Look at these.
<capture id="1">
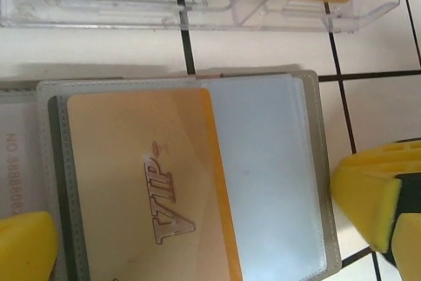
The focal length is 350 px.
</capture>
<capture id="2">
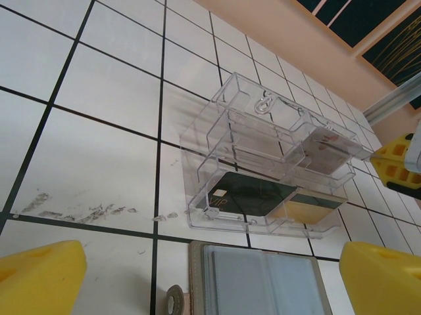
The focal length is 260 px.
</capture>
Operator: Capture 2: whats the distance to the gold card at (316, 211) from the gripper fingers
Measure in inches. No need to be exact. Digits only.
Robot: 10
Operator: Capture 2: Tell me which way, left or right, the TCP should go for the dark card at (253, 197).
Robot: right
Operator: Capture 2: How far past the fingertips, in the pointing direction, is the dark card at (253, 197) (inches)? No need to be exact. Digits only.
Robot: 6
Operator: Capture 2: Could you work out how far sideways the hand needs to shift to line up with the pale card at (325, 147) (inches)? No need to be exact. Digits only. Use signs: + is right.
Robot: +5
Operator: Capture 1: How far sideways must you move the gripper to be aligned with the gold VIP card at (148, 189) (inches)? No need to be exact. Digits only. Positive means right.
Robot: -1
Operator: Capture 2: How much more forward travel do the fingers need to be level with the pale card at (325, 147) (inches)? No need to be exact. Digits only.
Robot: 8
